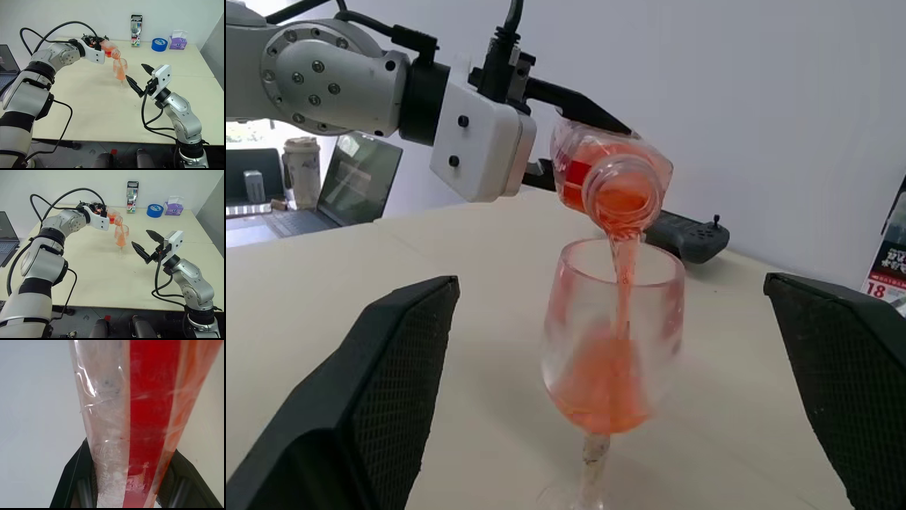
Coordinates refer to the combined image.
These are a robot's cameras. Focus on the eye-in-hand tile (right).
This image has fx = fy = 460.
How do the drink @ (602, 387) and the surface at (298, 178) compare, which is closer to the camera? The drink @ (602, 387) is nearer the lens.
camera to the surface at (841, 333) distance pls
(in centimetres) The depth is 7.6 cm.
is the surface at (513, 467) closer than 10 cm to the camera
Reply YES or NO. NO.
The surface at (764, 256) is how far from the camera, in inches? Roughly 26.8 in from the viewpoint.
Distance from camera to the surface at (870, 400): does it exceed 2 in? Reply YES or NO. YES.
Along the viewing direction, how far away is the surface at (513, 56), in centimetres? About 22.2 cm from the camera.
